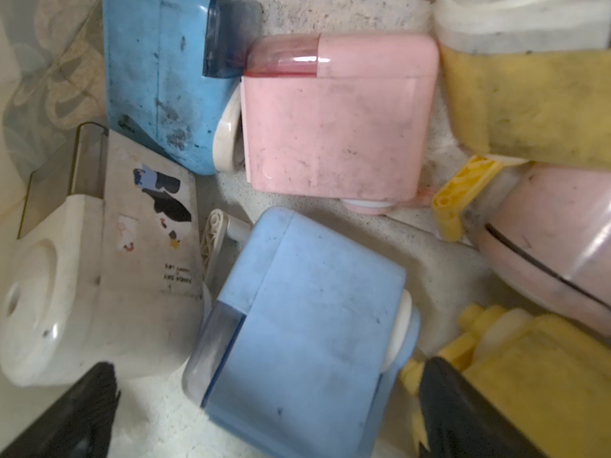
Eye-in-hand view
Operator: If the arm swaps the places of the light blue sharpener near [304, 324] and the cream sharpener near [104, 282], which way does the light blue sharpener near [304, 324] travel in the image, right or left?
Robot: left
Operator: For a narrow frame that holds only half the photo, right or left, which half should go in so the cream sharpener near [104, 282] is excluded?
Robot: right
